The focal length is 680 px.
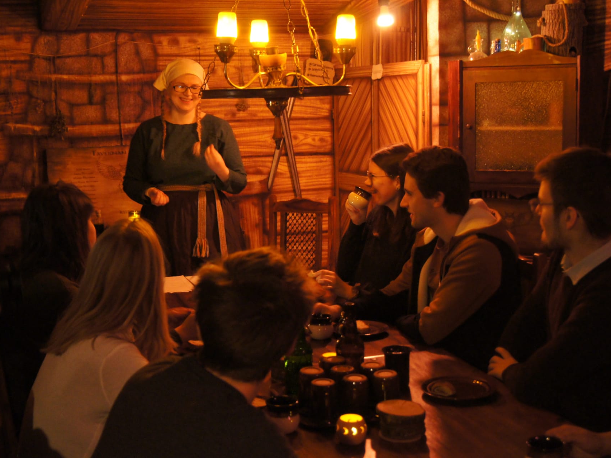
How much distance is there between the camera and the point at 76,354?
1576mm

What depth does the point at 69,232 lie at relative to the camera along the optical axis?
2.18 meters

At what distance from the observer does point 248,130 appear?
5.19m

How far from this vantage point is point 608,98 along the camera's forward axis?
309cm

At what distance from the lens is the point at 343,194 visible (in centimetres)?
534

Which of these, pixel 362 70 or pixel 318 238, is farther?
pixel 362 70

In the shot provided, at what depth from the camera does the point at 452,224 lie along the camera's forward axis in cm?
249

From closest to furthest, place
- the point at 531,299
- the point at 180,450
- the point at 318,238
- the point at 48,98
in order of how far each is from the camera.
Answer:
the point at 180,450
the point at 531,299
the point at 318,238
the point at 48,98

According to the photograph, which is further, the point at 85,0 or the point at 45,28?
the point at 45,28

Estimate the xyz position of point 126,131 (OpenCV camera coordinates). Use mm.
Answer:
(-1283, -700, 4881)

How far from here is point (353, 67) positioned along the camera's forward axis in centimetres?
487

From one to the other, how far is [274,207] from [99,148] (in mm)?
1549

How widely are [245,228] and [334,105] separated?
1.19m

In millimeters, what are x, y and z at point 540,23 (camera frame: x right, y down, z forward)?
(1148, -1001, 3350)

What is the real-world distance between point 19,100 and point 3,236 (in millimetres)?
930

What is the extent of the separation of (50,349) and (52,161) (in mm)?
3383

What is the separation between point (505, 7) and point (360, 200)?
54.4 inches

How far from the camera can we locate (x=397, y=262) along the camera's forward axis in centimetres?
311

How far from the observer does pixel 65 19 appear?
4.23 m

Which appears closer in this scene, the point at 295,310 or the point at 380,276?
the point at 295,310

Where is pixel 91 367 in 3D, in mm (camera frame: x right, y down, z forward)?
(-491, 317, 1561)

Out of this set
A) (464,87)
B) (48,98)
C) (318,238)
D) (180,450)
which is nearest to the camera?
(180,450)

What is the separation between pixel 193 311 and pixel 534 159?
172 centimetres
